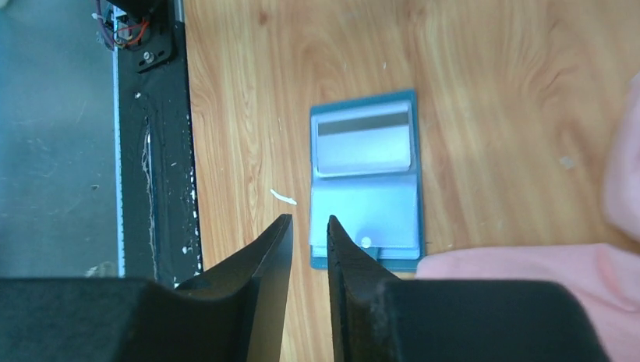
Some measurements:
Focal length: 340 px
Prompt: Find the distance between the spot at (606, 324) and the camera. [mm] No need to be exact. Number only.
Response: 220

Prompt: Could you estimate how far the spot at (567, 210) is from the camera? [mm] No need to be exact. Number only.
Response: 245

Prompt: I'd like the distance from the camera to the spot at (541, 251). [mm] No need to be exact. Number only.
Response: 238

